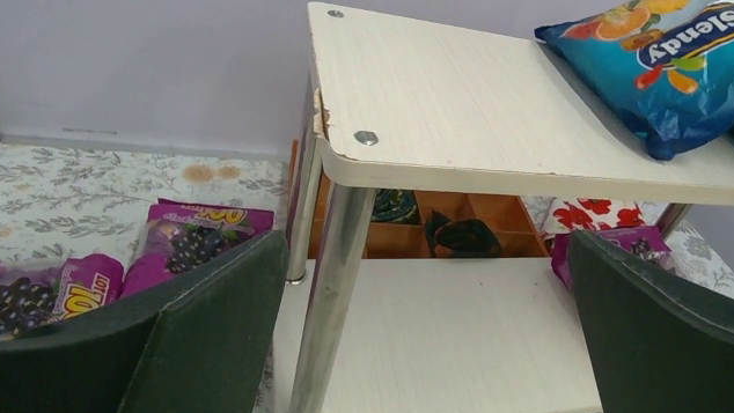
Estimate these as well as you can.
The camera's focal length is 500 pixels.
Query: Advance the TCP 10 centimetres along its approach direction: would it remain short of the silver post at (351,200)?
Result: No.
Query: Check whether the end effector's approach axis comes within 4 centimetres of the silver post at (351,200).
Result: No.
